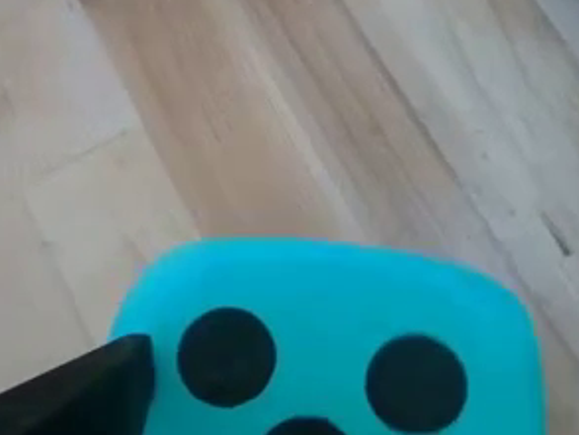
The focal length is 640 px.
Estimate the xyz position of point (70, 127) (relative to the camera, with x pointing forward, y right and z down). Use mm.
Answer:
(213, -71, -29)

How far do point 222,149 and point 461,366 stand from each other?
0.397ft

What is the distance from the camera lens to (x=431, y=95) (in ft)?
0.67

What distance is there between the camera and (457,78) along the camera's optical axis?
0.669 ft

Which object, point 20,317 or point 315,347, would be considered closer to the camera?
point 315,347

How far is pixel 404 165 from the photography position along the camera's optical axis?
198mm

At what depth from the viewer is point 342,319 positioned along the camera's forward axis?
109 millimetres

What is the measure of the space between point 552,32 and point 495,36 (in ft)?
0.06

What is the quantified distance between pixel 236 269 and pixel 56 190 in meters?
0.12

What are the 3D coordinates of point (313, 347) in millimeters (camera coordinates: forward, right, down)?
(108, 4, 22)

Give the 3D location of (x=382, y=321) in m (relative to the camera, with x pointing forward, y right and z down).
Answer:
(0.109, 0.016, 0.018)

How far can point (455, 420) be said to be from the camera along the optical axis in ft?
0.34

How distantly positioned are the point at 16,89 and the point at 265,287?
0.15 meters

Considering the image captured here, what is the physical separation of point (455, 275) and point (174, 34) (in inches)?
5.64

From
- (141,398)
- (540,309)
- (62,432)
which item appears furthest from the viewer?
(540,309)

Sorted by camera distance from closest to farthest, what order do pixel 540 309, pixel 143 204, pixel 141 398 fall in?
1. pixel 141 398
2. pixel 540 309
3. pixel 143 204

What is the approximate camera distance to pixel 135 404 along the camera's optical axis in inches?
3.86

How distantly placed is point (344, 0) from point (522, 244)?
98 millimetres

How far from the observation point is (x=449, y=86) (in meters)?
0.20

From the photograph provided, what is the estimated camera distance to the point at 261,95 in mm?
209

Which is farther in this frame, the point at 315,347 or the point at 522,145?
the point at 522,145

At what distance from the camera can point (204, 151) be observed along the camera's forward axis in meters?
0.21

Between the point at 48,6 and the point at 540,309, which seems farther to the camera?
the point at 48,6
